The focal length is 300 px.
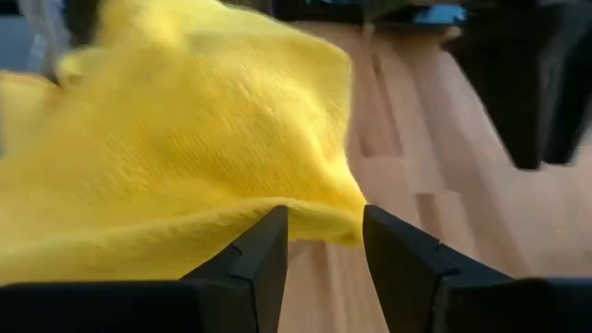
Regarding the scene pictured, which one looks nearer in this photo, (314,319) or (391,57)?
(314,319)

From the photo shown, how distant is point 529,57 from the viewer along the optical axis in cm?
13.8

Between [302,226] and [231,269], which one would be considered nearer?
[231,269]

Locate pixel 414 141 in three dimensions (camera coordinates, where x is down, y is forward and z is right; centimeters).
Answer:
(-2.7, 29.9, 11.4)

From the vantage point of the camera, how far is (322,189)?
0.13m

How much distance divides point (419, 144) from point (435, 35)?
16.0cm

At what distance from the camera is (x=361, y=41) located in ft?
1.14

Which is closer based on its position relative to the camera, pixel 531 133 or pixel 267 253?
pixel 267 253

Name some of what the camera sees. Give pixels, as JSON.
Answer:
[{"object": "yellow towel", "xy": [185, 139]}]

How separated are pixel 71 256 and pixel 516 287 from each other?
146 millimetres

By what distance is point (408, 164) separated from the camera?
28.8 centimetres

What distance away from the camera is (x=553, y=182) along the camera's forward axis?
11.63 inches

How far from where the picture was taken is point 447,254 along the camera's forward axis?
0.07m

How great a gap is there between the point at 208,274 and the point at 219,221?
2.28 inches

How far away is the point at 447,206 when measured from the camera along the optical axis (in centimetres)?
27.4

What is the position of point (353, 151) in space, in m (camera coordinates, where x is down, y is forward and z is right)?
(-0.016, 0.288, 0.051)

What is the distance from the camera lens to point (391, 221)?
91 millimetres

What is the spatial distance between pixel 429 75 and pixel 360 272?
231 millimetres
